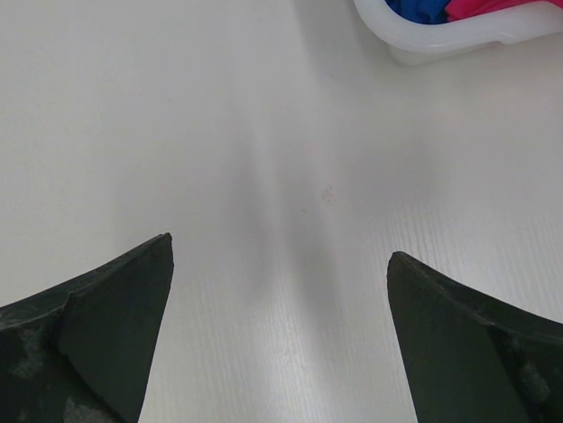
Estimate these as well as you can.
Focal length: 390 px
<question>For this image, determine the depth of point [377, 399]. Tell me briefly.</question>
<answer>Looks like 27.2 cm.</answer>
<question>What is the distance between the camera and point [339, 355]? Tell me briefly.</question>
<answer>Depth: 27.8 cm.</answer>
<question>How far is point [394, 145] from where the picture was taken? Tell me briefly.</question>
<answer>29.1 cm, roughly.</answer>
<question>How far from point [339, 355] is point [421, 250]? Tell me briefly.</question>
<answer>Around 9.5 cm.</answer>
